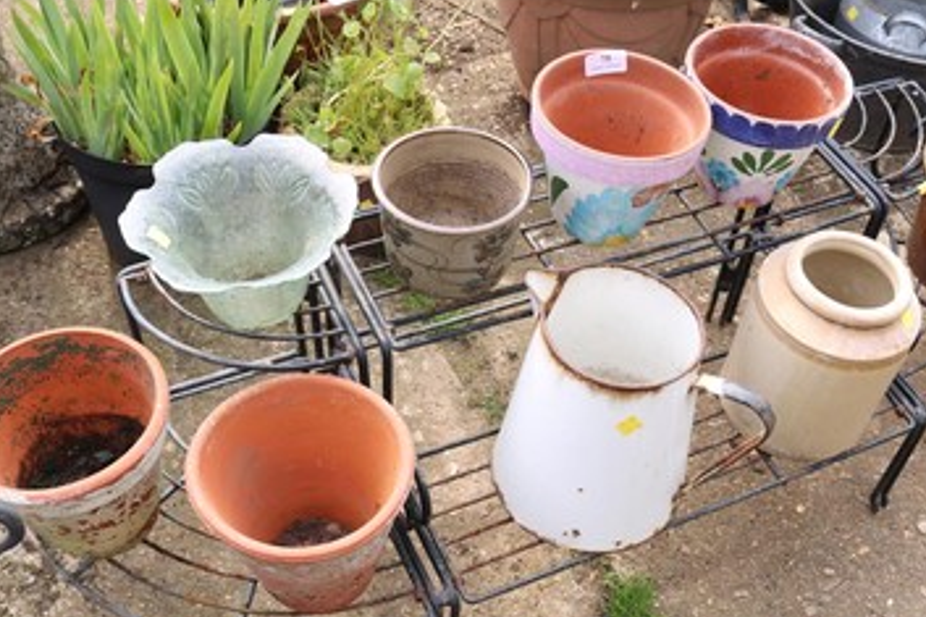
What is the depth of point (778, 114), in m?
1.702
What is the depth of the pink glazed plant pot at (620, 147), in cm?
159.0
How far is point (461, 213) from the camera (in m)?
1.559
